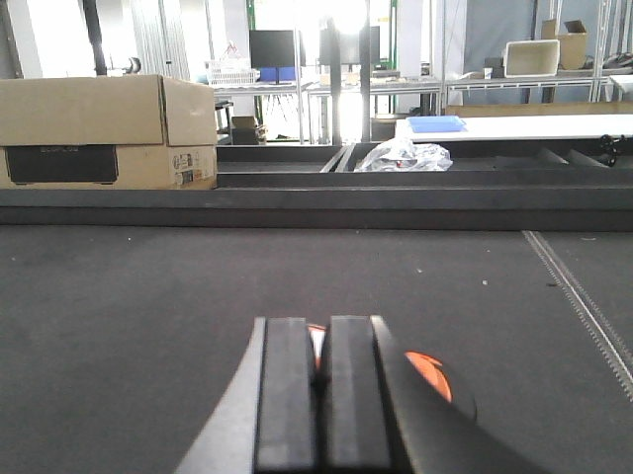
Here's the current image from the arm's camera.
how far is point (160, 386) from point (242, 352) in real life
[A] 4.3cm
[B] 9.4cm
B
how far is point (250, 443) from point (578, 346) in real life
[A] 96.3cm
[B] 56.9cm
B
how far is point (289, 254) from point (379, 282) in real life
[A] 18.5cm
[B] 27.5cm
A
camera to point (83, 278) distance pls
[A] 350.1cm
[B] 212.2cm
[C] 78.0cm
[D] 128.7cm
C
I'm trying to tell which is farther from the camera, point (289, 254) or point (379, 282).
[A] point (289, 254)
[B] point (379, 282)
A
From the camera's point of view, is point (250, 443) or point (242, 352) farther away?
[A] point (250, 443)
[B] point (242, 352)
B
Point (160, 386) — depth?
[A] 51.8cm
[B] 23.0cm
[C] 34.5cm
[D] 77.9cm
A
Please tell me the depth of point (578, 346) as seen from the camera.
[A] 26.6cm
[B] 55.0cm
B
